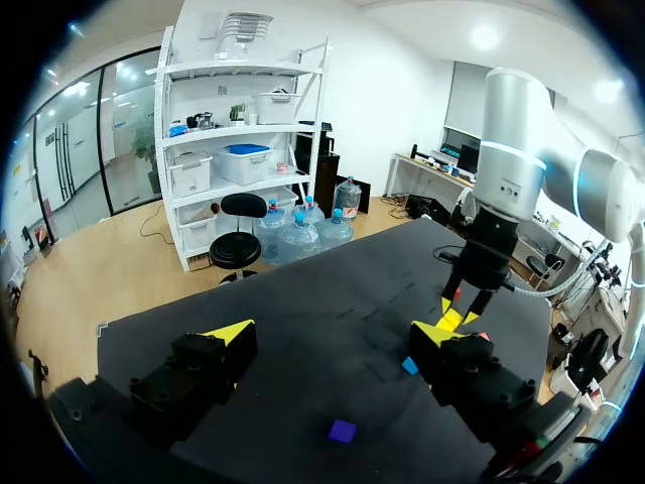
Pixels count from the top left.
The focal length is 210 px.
What is the distance between pixel (498, 261) and pixel (449, 115), measured point to point?
[1] 1.5 metres
[2] 4.8 metres
[3] 2.2 metres
[4] 3.2 metres
[4]
Using depth, how far is pixel (213, 246) from pixel (412, 123)?
[1] 1.6 metres
[2] 4.5 metres
[3] 2.7 metres
[3]
Guess how far pixel (412, 123) is from the lens.
[1] 0.8 metres
[2] 2.3 metres
[3] 1.4 metres
[4] 3.9 metres
[2]
Let me know whether pixel (498, 261) is farther from the camera than 0.09 metres.
[1] No
[2] Yes
[2]
Is pixel (467, 144) nearer to the point the photo was taken from than pixel (311, 397)?
[1] Yes
[2] No
[2]
Measure pixel (311, 397) to pixel (447, 216), straight line.
[1] 4.8 metres
[2] 1.4 metres
[3] 0.8 metres
[4] 2.6 metres
[4]
What's the depth of pixel (449, 115) in this frame?
[1] 4.7 metres
[2] 9.5 metres
[3] 2.3 metres
[4] 1.1 metres
[3]
How far does the camera sit from pixel (447, 216)?
[1] 2.3 metres
[2] 4.0 metres
[1]
